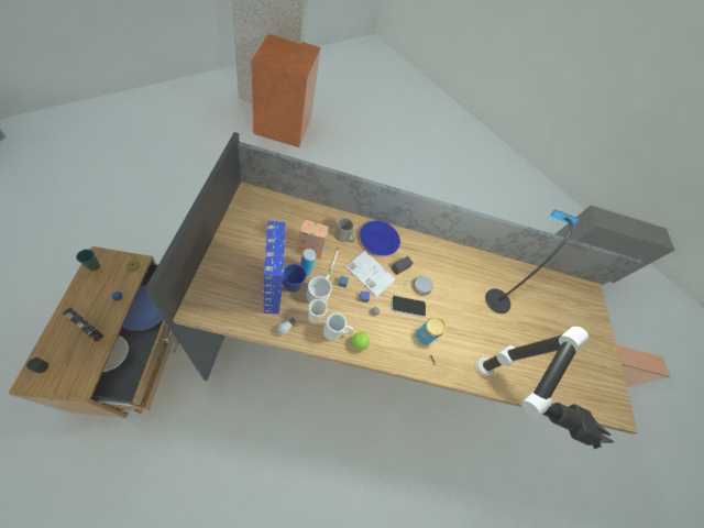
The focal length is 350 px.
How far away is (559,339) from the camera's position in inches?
39.42

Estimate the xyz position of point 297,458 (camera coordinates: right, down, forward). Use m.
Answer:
(-0.298, 1.061, 1.899)

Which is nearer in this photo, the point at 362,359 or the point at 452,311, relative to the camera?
the point at 362,359

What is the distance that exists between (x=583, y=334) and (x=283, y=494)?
1.640 metres

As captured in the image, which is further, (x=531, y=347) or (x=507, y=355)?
(x=507, y=355)

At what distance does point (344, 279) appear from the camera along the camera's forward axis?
141.1cm

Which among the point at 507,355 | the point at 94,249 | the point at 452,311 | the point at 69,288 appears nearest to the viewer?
the point at 507,355

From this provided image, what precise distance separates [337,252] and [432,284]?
1.425 feet

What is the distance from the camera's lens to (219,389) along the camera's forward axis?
6.510 feet

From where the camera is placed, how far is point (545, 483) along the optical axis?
2114mm

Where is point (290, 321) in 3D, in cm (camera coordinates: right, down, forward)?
(-22.4, 21.2, 127.6)

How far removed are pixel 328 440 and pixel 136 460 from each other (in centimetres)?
97.3

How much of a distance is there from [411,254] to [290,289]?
1.922ft

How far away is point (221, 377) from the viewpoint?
2.019m

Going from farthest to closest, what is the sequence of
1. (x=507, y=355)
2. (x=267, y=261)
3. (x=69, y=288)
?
(x=69, y=288) > (x=507, y=355) > (x=267, y=261)

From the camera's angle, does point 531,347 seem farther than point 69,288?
No

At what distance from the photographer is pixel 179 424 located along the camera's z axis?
73.22 inches

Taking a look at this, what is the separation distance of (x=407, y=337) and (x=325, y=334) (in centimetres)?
33.3

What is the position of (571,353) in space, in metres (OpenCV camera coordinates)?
(0.611, 0.250, 0.967)

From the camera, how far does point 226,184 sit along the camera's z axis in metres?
1.391

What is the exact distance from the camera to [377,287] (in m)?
1.453

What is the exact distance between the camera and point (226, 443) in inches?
73.24

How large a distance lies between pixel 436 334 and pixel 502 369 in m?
0.352
